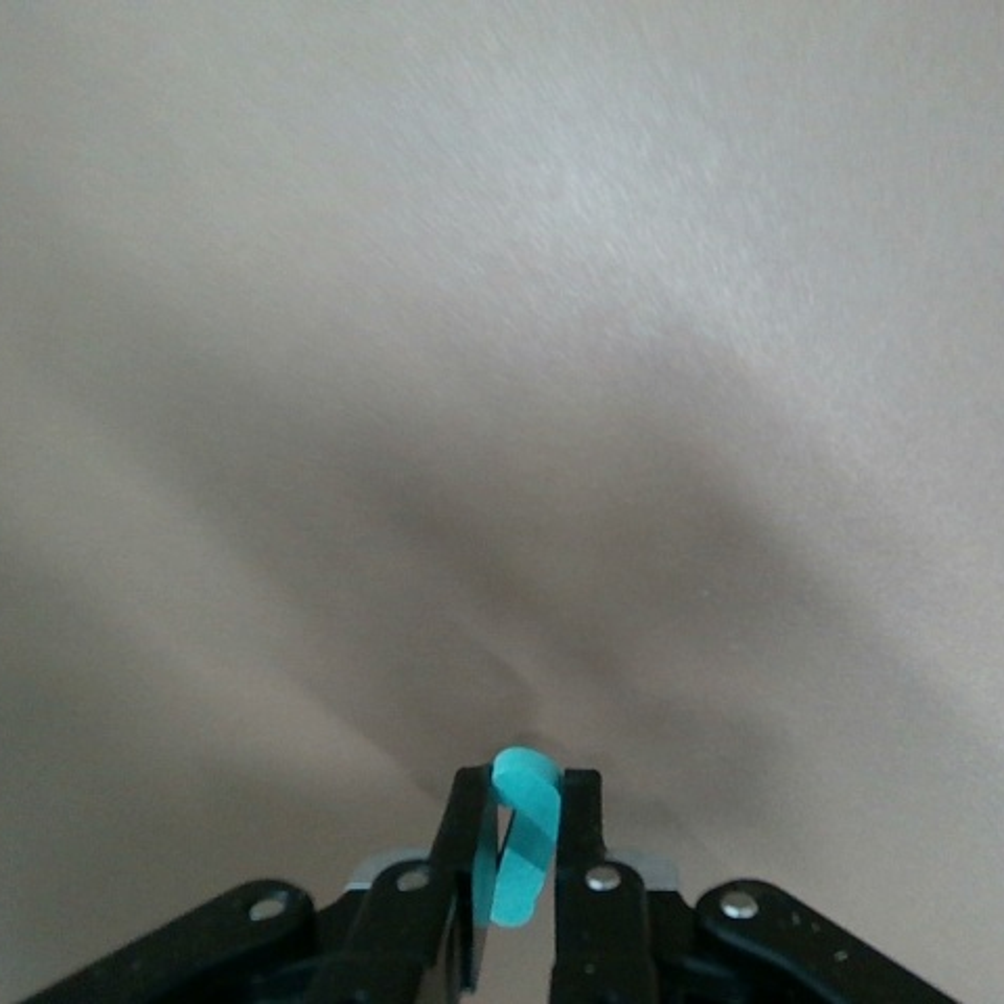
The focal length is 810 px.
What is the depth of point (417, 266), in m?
0.155
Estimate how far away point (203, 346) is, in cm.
15.9
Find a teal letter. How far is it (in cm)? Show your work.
Position in the image: (519, 833)
Endpoints: (526, 749), (526, 923)
Apparent span = 923 - 749 = 174 px
Actual span ~ 3.5 cm
Depth = focal length * actual span / apparent span = 810 * 3.5 / 174 = 16.3 cm
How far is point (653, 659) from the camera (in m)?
0.168
